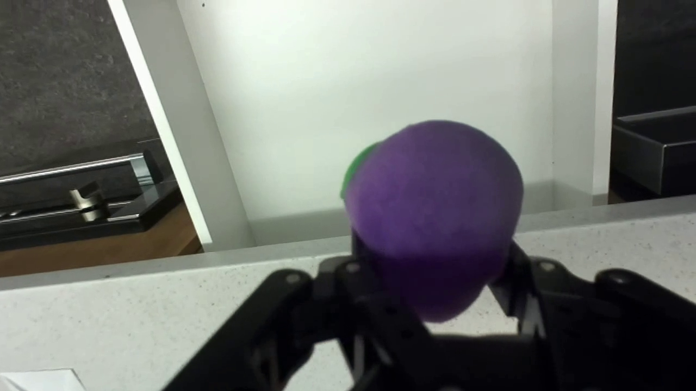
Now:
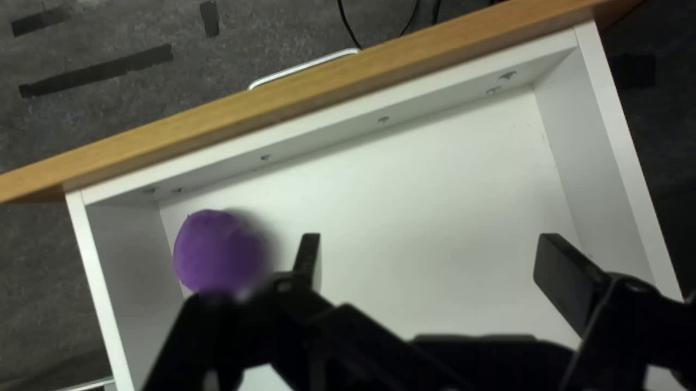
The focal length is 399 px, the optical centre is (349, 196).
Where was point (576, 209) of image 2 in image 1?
[556, 30]
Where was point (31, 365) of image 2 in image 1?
[41, 156]
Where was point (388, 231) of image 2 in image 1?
[388, 37]
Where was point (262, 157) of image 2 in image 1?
out of view
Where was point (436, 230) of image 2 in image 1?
[431, 39]
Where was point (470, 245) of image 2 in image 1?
[458, 56]
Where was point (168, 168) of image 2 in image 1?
out of view
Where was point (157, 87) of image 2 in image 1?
out of view
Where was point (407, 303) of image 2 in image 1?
[396, 104]
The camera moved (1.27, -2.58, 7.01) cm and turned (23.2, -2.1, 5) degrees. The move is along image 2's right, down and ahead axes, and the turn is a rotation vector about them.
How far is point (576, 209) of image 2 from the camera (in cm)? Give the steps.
Match in image 1: (556, 30)
Lens distortion: small
With the camera's turn undone = (556, 30) rotated by (-23.2, 2.1, -5) degrees = (549, 182)
Parallax in x = 549 - 576 = -27 px
Pixels from centre = 549 - 349 = 200 px
Depth = (focal length * move right - pixels from centre * move ahead) / parallax = (399 * 1.27 - 200 * 7.01) / (-27) = (506.73 - 1402) / (-27) = -895.27 / (-27) = 33.2 cm
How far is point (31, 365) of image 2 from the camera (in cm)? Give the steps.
Match in image 1: (41, 156)
Lens distortion: small
With the camera's turn undone = (41, 156) rotated by (-23.2, 2.1, -5) degrees = (52, 348)
Parallax in x = 52 - 31 = 21 px
Pixels from centre = 52 - 349 = -297 px
Depth = (focal length * move right - pixels from centre * move ahead) / parallax = (399 * 1.27 - (-297) * 7.01) / 21 = (506.73 - (-2081.97)) / 21 = 2588.7 / 21 = 123.3 cm
